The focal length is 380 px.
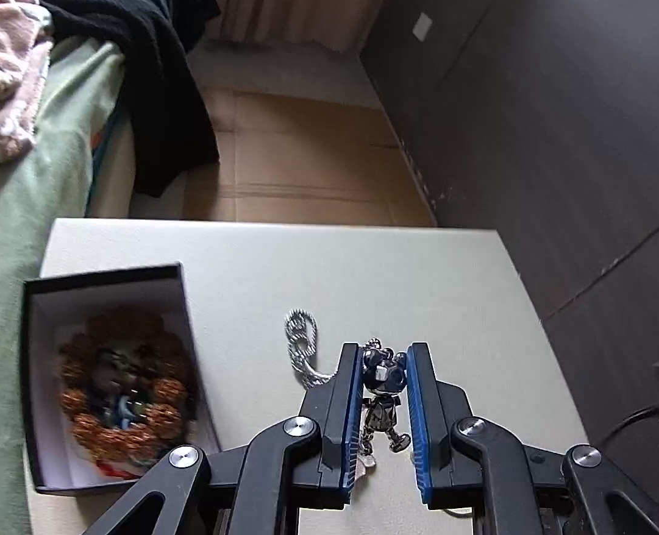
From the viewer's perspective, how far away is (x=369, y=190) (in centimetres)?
104.2

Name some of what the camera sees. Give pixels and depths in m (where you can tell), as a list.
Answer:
- orange beaded strand (127, 404)
- desk (410, 273): 0.321 m
- small metal figure pendant (383, 398): 0.116 m

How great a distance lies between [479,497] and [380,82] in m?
1.507

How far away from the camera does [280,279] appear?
11.17 inches

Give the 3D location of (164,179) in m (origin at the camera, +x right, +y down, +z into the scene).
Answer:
(-0.399, -0.203, 0.817)

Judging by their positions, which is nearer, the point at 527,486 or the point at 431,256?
the point at 527,486

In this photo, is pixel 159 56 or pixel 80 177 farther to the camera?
pixel 159 56

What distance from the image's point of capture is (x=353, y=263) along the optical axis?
312mm

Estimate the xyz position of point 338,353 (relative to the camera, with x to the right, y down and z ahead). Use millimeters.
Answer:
(5, 61, 263)

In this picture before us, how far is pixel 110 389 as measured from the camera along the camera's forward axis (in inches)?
7.19

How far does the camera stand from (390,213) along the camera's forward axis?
1.011 meters

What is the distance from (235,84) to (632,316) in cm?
131.3

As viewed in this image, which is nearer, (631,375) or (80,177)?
(80,177)

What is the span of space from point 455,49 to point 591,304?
2.637 feet

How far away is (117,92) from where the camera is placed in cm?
45.4

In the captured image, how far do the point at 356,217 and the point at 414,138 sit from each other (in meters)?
0.392

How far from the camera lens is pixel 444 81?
0.976 metres

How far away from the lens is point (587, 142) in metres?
0.561
